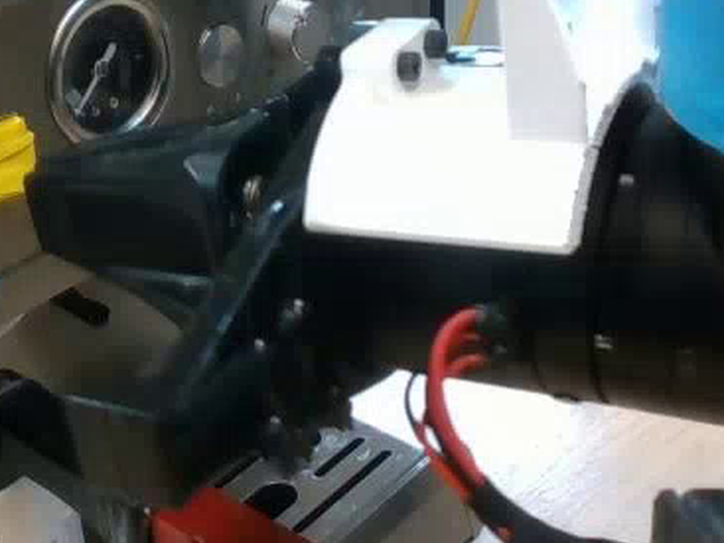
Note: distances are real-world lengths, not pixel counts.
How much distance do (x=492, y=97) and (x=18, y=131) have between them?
0.476 ft

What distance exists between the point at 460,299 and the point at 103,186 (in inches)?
3.64

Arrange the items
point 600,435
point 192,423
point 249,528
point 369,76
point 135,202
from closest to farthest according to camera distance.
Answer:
point 192,423 → point 369,76 → point 135,202 → point 249,528 → point 600,435

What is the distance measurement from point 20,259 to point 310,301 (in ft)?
0.43

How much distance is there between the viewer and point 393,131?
0.714ft

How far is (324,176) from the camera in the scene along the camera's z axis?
0.720 ft

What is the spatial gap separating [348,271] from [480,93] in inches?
1.59

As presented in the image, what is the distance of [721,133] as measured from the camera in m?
0.19

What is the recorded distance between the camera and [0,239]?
1.045ft

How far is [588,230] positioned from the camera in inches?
8.06

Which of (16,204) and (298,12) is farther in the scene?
(298,12)

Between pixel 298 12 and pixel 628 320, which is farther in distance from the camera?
pixel 298 12

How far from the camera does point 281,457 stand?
0.22 meters

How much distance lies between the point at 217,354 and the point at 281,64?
207 millimetres

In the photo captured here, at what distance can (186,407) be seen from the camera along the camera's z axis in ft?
0.62

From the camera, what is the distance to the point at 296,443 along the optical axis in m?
0.22

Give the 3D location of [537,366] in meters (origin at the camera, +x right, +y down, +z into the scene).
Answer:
(0.032, 0.017, 0.219)

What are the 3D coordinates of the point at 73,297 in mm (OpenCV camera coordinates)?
(-102, 9, 421)

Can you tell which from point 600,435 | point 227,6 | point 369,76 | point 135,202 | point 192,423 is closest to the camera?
point 192,423

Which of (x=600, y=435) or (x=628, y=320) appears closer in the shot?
(x=628, y=320)

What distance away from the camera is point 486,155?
8.24 inches

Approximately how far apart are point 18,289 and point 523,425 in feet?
1.22

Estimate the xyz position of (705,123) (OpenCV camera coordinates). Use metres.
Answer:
(0.053, -0.023, 0.191)
